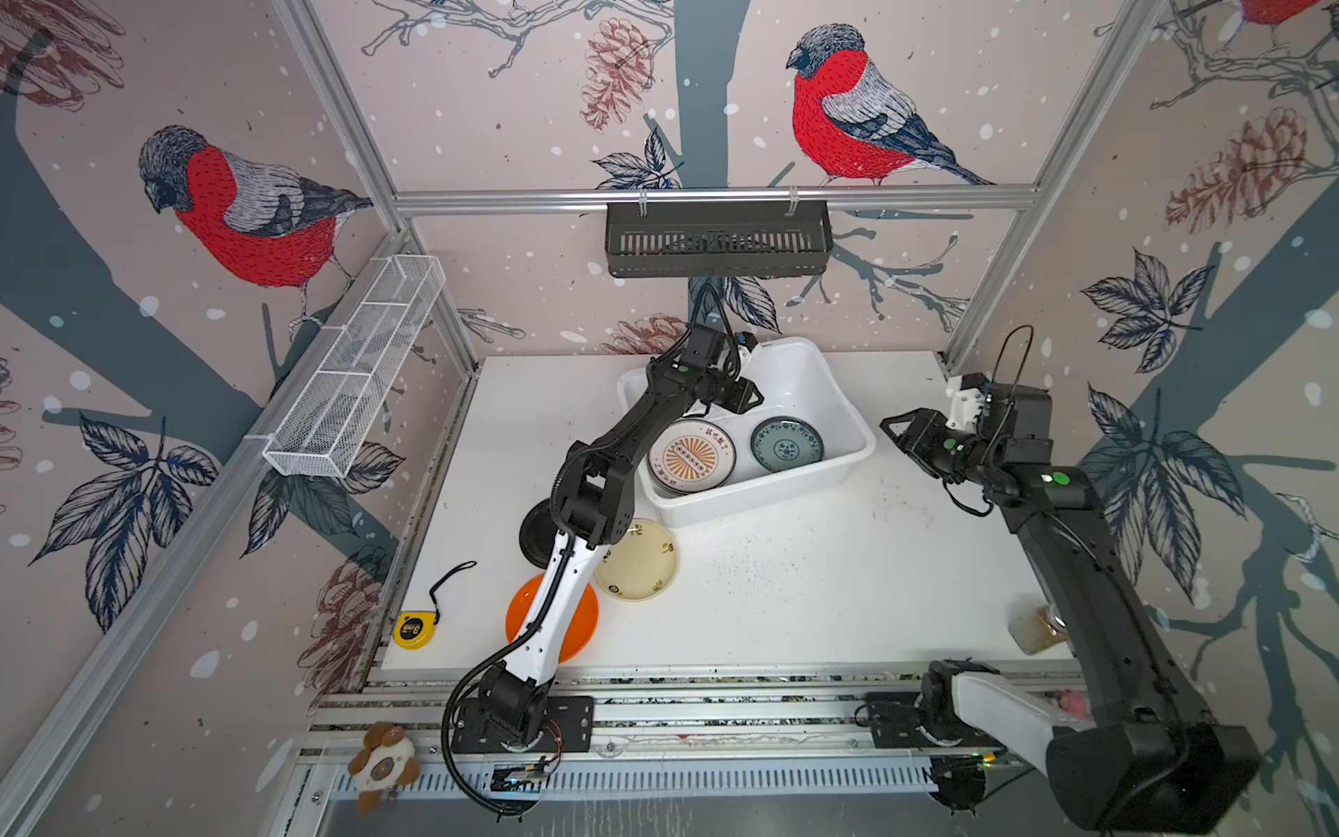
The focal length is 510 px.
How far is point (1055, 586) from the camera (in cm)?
52.6
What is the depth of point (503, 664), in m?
0.663
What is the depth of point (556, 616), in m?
0.660
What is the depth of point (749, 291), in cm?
114.8
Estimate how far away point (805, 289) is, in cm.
113.9
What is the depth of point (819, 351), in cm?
104.7
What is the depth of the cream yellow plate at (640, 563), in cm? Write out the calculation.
Real size ~ 14.7 cm
Endpoints: (605, 588), (674, 538)
Size in the image = sqrt((674 - 605)**2 + (588 - 538)**2) = 85 px
Distance from the camera = focal length * real size / size in the image = 510 * 14.7 / 85 = 88.2 cm
